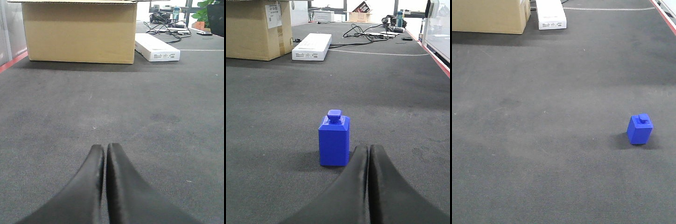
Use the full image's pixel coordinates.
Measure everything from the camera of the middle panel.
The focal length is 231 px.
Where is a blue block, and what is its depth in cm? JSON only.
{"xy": [335, 139], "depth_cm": 36.7}
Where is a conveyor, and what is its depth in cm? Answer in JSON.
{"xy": [421, 116], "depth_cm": 57.9}
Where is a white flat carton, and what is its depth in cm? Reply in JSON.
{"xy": [311, 47], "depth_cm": 111.9}
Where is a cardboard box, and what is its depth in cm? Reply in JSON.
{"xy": [252, 27], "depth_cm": 96.1}
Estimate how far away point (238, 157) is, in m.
0.398
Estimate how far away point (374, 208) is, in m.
0.080
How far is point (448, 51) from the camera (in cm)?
115.0
